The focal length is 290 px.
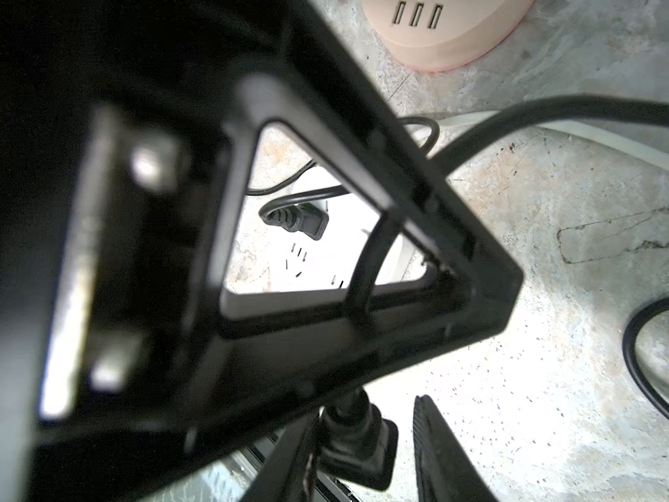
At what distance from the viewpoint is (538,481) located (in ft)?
0.533

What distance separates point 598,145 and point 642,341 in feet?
0.319

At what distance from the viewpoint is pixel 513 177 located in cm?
16.4

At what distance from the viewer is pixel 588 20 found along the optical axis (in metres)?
0.141

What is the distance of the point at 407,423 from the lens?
20.7 centimetres

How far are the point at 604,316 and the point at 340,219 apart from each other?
160 millimetres

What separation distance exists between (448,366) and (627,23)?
0.203 metres

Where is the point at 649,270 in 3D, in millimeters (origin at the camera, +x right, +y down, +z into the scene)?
(159, 9, 131)

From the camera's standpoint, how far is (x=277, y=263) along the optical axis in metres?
0.271

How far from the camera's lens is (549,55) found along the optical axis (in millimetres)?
151

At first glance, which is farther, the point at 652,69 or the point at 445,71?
the point at 445,71

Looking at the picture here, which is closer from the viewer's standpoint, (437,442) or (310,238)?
(437,442)

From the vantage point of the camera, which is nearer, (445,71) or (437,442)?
(437,442)

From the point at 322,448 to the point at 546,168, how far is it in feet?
0.565

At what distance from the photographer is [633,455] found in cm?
13.8

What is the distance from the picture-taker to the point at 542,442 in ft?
0.527

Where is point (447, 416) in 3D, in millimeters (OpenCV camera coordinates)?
(77, 105, 191)

